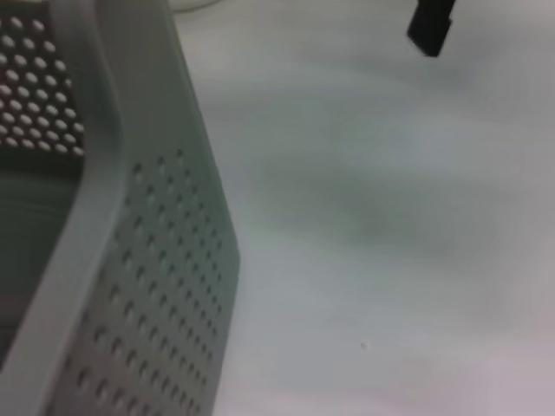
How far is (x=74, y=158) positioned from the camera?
28.3cm

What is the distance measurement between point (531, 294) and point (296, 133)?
150 mm

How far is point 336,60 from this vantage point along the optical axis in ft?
1.106

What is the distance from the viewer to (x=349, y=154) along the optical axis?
29.9 cm

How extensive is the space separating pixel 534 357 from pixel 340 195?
0.389 ft

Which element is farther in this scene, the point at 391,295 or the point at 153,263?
the point at 391,295

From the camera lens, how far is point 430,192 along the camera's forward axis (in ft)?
0.920

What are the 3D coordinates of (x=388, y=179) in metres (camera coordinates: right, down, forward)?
(0.063, -0.017, 0.287)

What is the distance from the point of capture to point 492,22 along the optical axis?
338mm

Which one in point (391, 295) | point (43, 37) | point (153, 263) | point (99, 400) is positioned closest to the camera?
point (99, 400)

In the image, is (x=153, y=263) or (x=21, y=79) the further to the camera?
(x=21, y=79)

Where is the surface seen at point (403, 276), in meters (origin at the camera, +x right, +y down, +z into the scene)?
(0.064, 0.032, 0.258)

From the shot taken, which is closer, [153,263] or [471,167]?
[153,263]

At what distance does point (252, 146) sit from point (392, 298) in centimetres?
11.9

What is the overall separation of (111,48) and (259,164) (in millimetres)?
193

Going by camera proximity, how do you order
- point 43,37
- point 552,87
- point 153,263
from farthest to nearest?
point 552,87, point 43,37, point 153,263

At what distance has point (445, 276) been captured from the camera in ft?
0.840

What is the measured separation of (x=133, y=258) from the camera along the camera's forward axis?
137 millimetres

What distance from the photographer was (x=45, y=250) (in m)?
0.287

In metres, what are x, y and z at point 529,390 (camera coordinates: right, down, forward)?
(0.109, 0.076, 0.226)

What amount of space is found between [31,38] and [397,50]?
0.710 ft

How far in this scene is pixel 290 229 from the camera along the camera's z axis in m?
0.278
